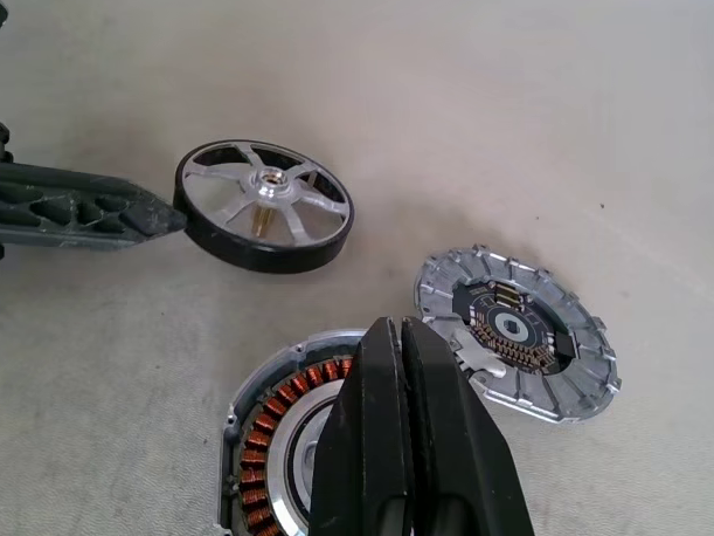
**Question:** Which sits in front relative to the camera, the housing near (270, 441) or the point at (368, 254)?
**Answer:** The housing near (270, 441).

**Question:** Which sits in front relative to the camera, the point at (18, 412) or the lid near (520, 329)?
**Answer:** The point at (18, 412).

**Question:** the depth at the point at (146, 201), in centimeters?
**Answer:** 15.7 centimeters.

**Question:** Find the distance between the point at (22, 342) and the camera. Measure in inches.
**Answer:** 7.2 inches.

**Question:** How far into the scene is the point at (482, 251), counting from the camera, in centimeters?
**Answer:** 22.6 centimeters.

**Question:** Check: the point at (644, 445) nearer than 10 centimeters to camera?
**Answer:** No.

